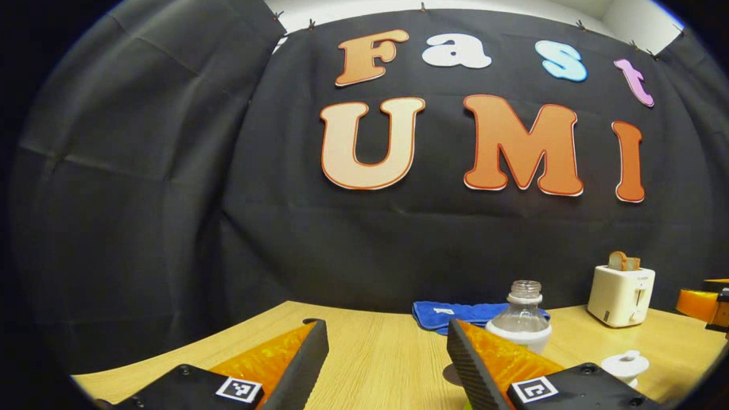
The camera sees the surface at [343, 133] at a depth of 76.8 cm.
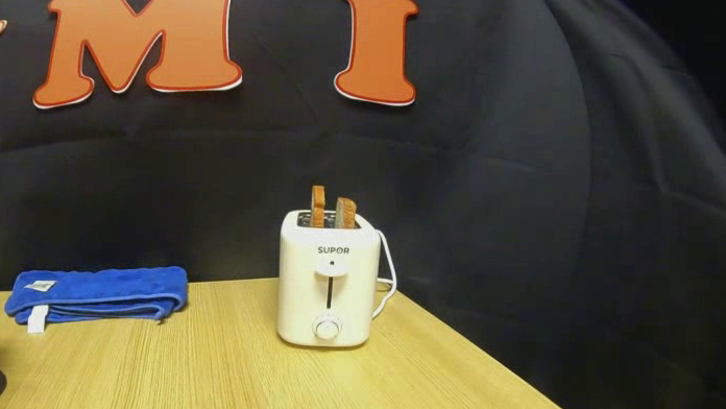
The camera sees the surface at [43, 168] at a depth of 40.0 cm.
